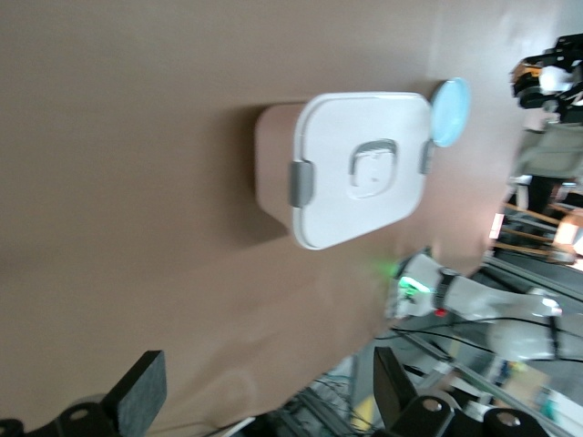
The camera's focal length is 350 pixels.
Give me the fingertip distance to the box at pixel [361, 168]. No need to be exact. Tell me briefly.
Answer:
Right now, the box at pixel [361, 168] is 17 in from the gripper tips.
